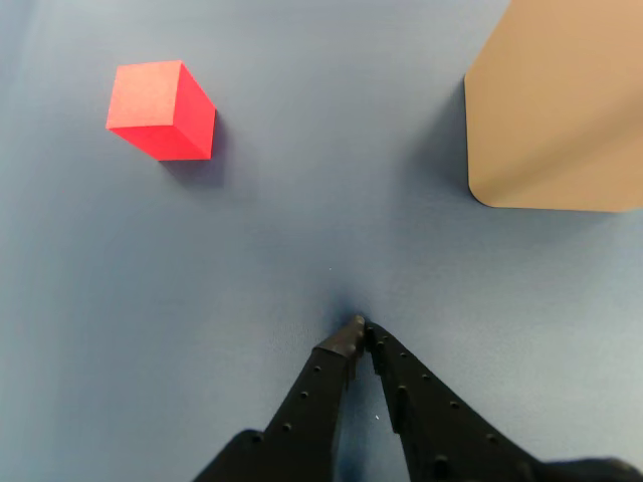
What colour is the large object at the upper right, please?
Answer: Tan or light brown
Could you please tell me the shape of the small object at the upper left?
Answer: A cube-like block
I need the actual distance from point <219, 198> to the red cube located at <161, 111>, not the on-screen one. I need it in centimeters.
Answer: 5.6 cm
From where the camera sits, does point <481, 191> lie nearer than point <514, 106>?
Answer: no
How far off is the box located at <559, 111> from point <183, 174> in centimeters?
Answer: 19.8 cm
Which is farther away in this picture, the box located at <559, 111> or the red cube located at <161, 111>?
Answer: the red cube
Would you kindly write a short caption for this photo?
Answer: Robot gripper above a tabletop workspace
